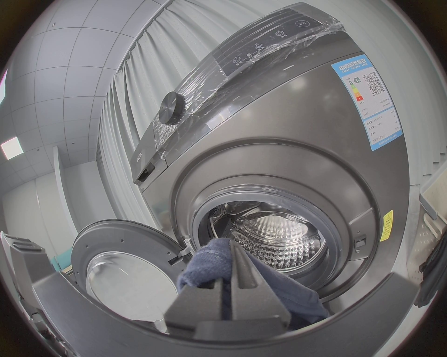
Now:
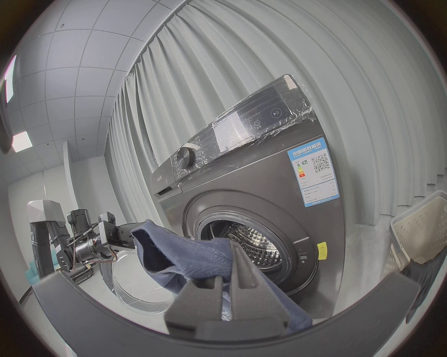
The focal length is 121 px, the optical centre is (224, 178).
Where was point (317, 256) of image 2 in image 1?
[379, 236]
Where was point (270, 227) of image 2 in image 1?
[315, 201]
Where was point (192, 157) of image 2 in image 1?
[180, 104]
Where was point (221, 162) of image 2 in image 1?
[227, 95]
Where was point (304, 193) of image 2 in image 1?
[367, 126]
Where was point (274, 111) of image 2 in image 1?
[299, 22]
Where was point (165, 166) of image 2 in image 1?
[147, 137]
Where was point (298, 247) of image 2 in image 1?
[355, 229]
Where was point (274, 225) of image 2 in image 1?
[323, 197]
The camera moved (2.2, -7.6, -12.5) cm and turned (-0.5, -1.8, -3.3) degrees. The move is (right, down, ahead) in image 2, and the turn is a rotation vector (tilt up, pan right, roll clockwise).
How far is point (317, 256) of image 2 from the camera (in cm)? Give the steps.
In image 1: (379, 236)
Lens distortion: too large to triangulate
Depth ≈ 20.4 cm
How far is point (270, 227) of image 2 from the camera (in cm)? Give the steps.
In image 1: (315, 201)
Lens distortion: too large to triangulate
Depth ≈ 25.9 cm
